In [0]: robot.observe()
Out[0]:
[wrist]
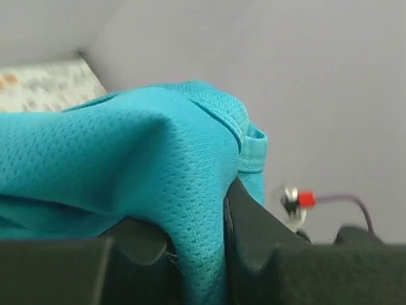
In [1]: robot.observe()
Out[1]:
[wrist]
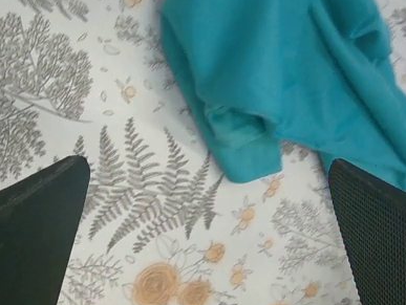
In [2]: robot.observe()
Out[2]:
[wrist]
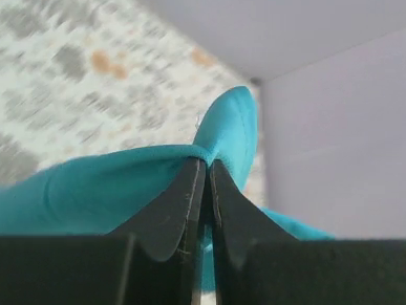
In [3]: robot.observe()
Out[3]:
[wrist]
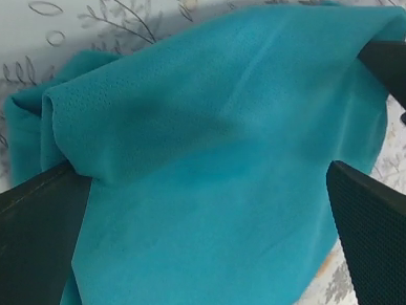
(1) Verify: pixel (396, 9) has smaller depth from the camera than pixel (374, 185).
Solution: Nope.
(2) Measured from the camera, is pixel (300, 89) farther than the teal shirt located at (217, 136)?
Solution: Yep.
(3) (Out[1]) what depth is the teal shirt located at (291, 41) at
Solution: 12.0 inches.
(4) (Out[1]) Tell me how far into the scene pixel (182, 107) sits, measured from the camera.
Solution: 12.3 inches.
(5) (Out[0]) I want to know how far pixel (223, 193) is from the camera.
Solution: 3.9 inches.
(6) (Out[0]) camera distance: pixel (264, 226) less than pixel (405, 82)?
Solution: Yep.
